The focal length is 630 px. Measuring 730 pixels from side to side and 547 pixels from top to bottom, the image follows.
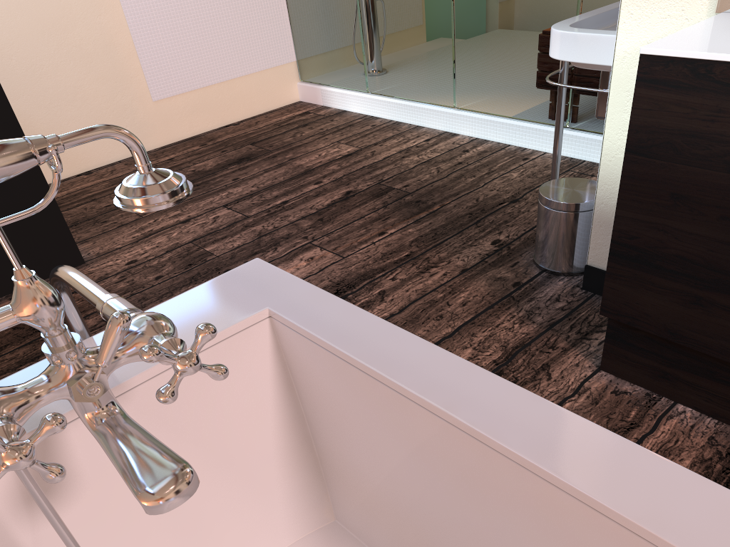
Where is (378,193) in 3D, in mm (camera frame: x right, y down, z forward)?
(61, -486, 2910)

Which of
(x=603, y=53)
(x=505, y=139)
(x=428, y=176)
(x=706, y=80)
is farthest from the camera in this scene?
(x=505, y=139)

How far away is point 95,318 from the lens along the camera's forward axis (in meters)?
2.23

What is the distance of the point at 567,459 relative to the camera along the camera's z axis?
642 mm

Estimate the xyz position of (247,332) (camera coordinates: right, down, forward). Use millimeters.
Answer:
(-171, 49, 919)

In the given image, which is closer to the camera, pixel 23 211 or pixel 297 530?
pixel 23 211

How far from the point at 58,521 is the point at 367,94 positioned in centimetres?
363

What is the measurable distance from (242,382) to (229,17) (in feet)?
11.4

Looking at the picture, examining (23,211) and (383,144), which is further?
(383,144)

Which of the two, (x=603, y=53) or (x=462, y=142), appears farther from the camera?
(x=462, y=142)

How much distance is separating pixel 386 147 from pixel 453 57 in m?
0.57

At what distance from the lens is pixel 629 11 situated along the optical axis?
157cm

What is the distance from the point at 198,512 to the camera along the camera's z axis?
94cm

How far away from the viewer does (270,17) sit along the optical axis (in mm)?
4013

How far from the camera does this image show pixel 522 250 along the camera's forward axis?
7.67 feet

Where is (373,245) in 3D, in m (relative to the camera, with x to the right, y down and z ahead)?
(0.04, -0.21, 2.48)

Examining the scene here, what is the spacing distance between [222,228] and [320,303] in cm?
193

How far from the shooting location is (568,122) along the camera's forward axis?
302 centimetres

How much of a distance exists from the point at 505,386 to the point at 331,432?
1.12 feet

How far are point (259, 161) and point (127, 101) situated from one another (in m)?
0.87

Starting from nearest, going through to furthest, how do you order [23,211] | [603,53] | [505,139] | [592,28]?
[23,211], [603,53], [592,28], [505,139]

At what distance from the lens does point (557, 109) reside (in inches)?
84.3

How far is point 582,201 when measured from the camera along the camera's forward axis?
78.3 inches
